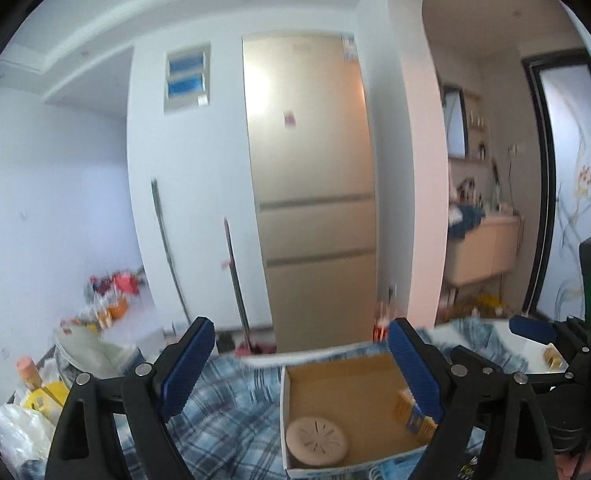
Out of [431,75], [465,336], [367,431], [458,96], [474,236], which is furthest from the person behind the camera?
[458,96]

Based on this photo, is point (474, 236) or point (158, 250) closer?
point (474, 236)

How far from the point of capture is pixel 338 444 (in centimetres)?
21.3

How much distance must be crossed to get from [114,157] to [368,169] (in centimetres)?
324.9

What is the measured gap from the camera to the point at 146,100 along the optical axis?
1.231 meters

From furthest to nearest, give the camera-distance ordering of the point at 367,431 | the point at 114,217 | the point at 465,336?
the point at 114,217 > the point at 465,336 > the point at 367,431

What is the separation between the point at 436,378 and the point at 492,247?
1.684 meters

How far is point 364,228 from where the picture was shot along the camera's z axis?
3.398ft

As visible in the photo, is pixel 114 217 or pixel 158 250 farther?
pixel 114 217

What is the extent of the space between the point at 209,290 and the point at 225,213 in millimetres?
548

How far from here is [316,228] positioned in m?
1.020

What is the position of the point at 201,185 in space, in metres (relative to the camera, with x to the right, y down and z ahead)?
(-0.590, -0.345, 1.419)

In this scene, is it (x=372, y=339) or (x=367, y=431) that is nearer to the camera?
(x=367, y=431)

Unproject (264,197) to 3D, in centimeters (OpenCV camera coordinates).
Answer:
(-12.6, -17.3, 97.6)

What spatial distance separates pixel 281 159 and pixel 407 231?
77.4 centimetres

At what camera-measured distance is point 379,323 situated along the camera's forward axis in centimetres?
129.9

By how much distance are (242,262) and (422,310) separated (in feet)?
3.897

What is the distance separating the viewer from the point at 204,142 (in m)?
1.357

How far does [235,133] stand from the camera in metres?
1.364

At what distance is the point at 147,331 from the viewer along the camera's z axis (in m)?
1.721

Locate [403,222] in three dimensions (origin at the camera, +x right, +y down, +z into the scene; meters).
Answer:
(0.601, -0.105, 1.250)

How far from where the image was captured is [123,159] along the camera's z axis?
8.627 feet

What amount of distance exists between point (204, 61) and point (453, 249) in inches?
78.84
